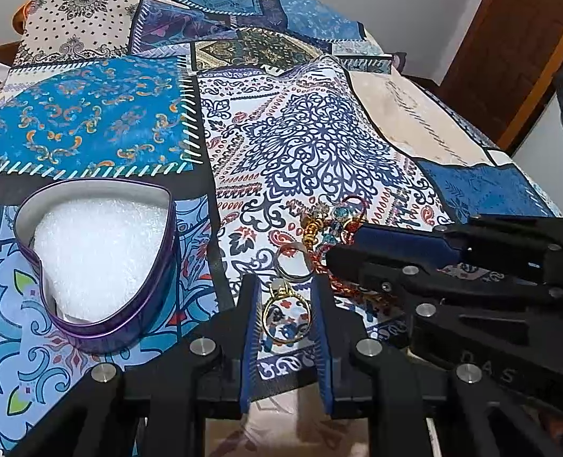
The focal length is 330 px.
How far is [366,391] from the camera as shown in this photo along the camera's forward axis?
0.070m

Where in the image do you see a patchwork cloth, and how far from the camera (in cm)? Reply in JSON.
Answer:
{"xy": [303, 142], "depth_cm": 22.0}

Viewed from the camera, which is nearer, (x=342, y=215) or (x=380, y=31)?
(x=342, y=215)

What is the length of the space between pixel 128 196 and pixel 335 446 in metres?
0.173

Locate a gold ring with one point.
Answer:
[287, 320]

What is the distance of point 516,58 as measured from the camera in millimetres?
1335

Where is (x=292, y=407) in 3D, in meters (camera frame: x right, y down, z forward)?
(0.004, 0.069, 0.112)

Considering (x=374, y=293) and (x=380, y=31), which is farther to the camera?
(x=380, y=31)

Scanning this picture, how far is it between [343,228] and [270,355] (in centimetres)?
9.0

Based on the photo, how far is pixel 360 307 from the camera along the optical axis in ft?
0.498

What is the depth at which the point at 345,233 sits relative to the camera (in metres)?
0.188

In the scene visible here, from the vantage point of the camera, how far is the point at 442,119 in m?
0.370

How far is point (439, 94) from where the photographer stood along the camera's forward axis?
202.0 cm

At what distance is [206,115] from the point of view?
0.932 feet

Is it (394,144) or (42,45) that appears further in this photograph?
(42,45)

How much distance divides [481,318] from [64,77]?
1.308 ft

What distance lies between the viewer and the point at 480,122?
1689mm

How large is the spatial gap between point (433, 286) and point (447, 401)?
54 millimetres

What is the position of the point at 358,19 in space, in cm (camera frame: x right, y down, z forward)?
(42.6, -114.1, 150.3)
